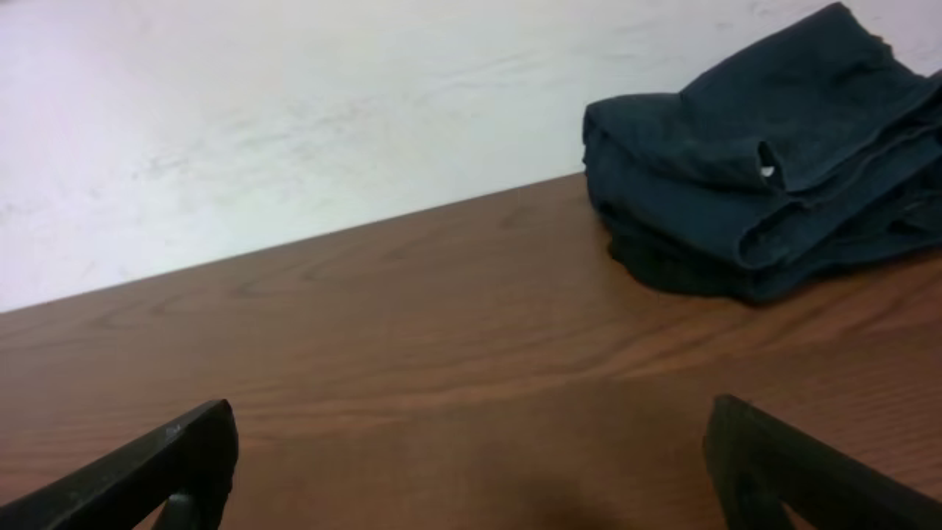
From the tips of the fingers, how far forward along the approach axis is the navy garment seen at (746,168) (inches)? Approx. 8.7 inches.
vertical offset, wrist-cam image, gripper line to the navy garment
I need it in inches. Up: 0.1 inches.
is the navy garment on the gripper's right side
(Y/N) Y.
